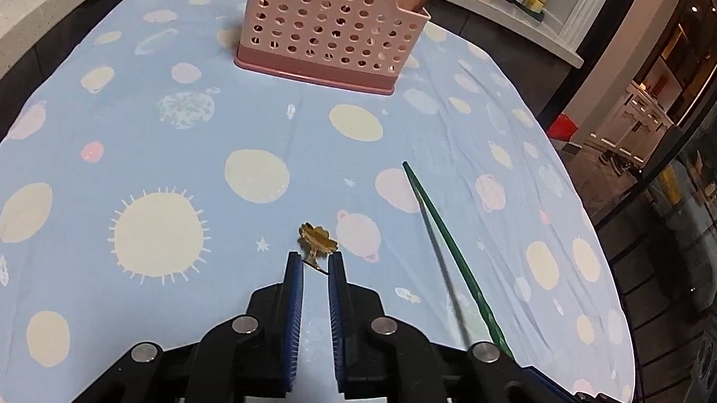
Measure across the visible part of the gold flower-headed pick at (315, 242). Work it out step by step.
True size ≈ 2.7 cm
Opposite edges: (307, 264), (322, 227)
Size in pixels = sqrt((322 - 307)^2 + (264 - 227)^2) = 40 px
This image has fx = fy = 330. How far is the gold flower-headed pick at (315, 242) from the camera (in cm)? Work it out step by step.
Distance from the camera = focal length * true size / size in pixels = 330 * 2.7 / 40 = 22.3 cm
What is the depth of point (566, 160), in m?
2.002
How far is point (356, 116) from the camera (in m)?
0.326
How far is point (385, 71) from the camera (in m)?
0.352
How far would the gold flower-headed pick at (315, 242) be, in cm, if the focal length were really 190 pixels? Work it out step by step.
Distance from the camera = focal length * true size / size in pixels = 190 * 2.7 / 40 = 12.8 cm
